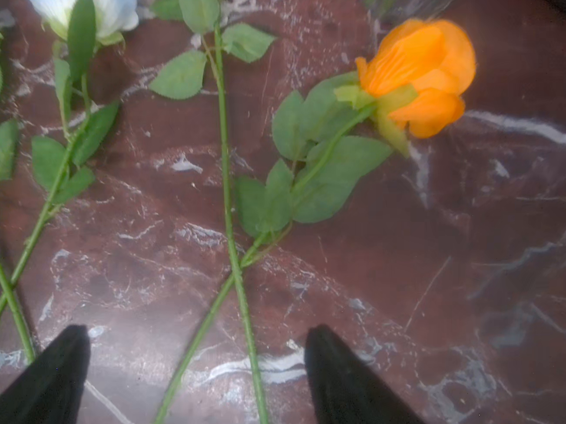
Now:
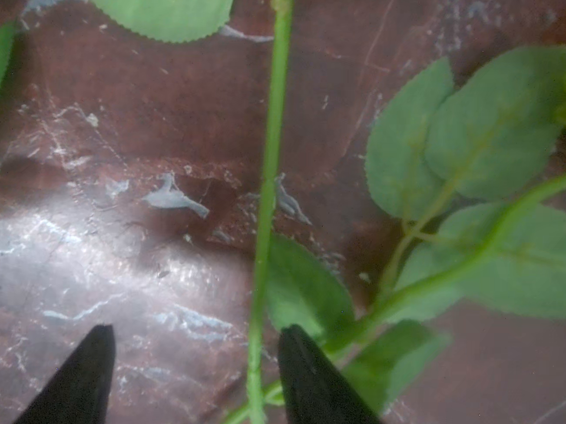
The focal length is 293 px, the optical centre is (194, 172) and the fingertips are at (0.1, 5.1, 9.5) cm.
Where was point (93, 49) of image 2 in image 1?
[148, 105]
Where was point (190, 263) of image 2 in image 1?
[195, 199]
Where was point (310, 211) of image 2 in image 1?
[251, 164]
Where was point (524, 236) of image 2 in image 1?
[340, 150]
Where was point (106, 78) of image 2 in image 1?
[153, 116]
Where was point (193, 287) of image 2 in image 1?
[198, 212]
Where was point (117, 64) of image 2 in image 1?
[158, 110]
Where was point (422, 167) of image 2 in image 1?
[299, 135]
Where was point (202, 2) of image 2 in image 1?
[191, 83]
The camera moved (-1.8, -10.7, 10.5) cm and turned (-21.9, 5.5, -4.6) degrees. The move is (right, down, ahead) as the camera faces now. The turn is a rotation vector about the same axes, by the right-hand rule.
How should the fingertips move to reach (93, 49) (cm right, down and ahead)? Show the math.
Match in image 1: (148, 105)
Lens distortion: small
Without the rotation = (148, 105) rotated by (21.9, -5.5, 4.6) degrees = (118, -41)
Disparity in y = -41 - 49 = -90 px
Pixels from centre = -41 - 172 = -213 px
Depth = (focal length * move down - pixels from centre * move ahead) / disparity = (293 * (-10.7) - (-213) * 10.5) / (-90) = (-3135.1 - (-2236.5)) / (-90) = -898.6 / (-90) = 10.0 cm
Right of the camera: about -3.5 cm
Down from the camera: about -3.9 cm
From the fingertips = (right, down, depth) - fingertips = (-3.5, -3.9, 10.0) - (0.1, 5.1, 9.5) = (-3.6, -9.0, 0.5) cm
Between the fingers? no
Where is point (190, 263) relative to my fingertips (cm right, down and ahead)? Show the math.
Match in image 1: (195, 199)
Lens distortion: small
Without the rotation = (195, 199) rotated by (21.9, -5.5, 4.6) degrees = (168, 83)
Disparity in y = 83 - 263 = -180 px
Pixels from centre = 83 - 172 = -89 px
Depth = (focal length * move down - pixels from centre * move ahead) / disparity = (293 * (-10.7) - (-89) * 10.5) / (-180) = (-3135.1 - (-934.5)) / (-180) = -2200.6 / (-180) = 12.2 cm
Right of the camera: about -0.2 cm
Down from the camera: about 3.5 cm
From the fingertips = (right, down, depth) - fingertips = (-0.2, 3.5, 12.2) - (0.1, 5.1, 9.5) = (-0.3, -1.6, 2.7) cm
Between the fingers? no
